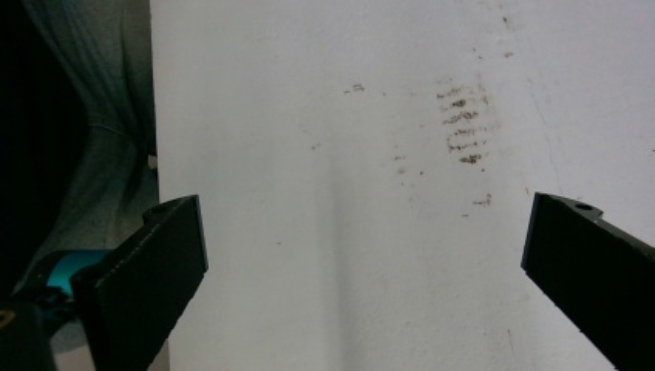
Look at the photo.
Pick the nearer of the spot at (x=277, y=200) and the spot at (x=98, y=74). The spot at (x=277, y=200).
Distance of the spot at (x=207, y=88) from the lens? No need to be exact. Approx. 27 centimeters.
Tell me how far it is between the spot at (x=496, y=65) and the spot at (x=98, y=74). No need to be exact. Approx. 40 centimeters.
